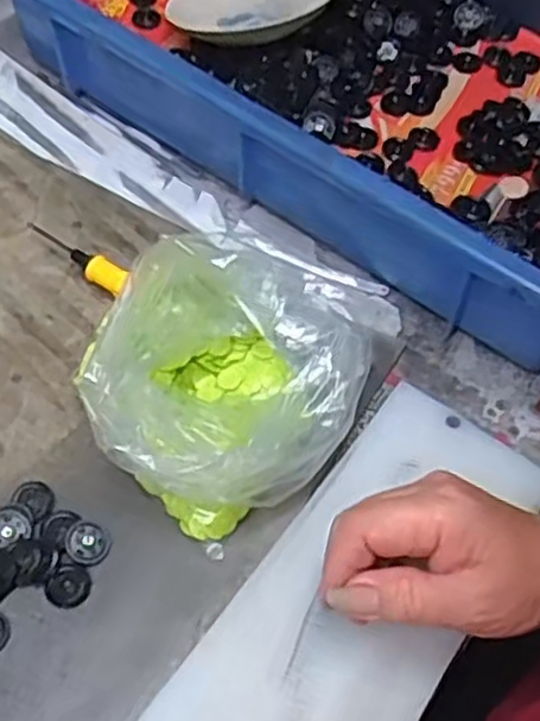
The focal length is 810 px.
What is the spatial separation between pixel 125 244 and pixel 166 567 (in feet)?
0.651

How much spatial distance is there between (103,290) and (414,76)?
0.259 meters

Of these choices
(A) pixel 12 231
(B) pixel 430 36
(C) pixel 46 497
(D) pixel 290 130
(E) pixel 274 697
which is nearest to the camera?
(E) pixel 274 697

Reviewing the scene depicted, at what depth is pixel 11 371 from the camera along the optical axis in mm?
426

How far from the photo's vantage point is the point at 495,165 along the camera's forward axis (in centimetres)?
50.9

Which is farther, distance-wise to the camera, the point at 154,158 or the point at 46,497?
the point at 154,158

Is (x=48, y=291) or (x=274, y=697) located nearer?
(x=274, y=697)

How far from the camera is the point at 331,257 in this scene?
47.9 cm

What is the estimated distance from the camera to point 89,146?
51.7 cm

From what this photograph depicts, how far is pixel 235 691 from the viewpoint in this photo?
332 millimetres

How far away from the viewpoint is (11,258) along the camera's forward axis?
1.523 feet

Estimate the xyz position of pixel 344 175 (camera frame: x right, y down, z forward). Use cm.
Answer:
(3.8, -9.2, 41.5)

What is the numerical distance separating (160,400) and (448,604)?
0.506 feet

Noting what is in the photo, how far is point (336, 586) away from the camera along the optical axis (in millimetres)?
318

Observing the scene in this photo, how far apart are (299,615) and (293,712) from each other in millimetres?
40

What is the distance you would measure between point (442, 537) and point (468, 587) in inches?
0.85

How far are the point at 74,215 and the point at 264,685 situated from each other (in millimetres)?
293

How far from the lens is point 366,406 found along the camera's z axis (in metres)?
0.427

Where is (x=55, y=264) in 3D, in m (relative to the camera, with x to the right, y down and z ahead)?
(-0.122, -0.054, 0.464)

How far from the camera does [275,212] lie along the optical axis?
490mm

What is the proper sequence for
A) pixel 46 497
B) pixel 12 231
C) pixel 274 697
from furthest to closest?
1. pixel 12 231
2. pixel 46 497
3. pixel 274 697

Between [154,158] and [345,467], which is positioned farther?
[154,158]

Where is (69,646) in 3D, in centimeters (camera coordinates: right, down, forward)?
(-8.9, 12.7, 35.1)
